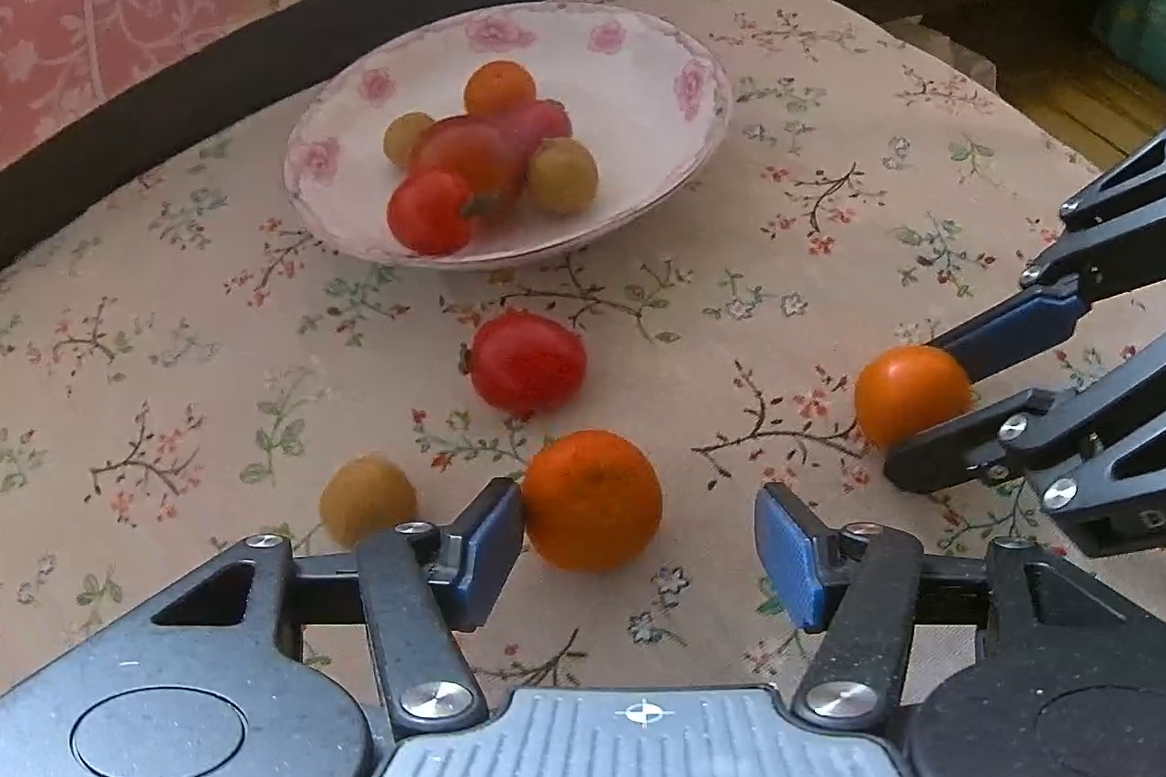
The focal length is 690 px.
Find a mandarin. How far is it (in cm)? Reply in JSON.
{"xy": [591, 490], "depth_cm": 15.9}
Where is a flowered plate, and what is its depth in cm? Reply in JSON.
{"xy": [647, 97], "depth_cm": 29.3}
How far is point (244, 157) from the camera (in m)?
0.305
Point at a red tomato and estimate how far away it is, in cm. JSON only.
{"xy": [525, 362], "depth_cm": 19.6}
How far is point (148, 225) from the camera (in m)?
0.278
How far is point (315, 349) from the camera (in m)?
0.227
